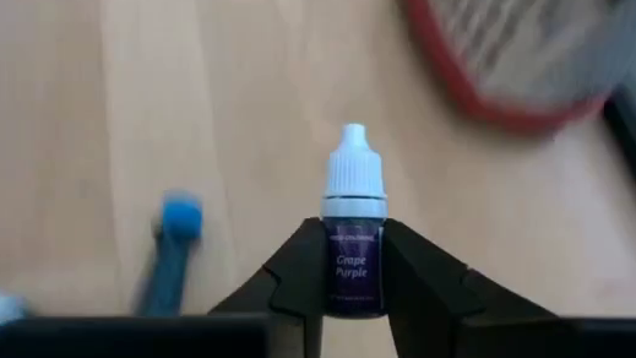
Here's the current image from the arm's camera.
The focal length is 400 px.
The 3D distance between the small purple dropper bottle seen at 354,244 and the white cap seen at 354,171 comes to 0.02 meters.
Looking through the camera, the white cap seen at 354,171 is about 0.10 meters away.
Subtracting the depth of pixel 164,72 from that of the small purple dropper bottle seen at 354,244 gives -0.09 meters.
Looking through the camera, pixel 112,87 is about 0.17 meters away.
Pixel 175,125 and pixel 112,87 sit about 0.03 meters from each other.
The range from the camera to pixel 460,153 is 0.22 meters.
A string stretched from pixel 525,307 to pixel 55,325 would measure 0.06 meters.
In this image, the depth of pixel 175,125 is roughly 0.18 meters.
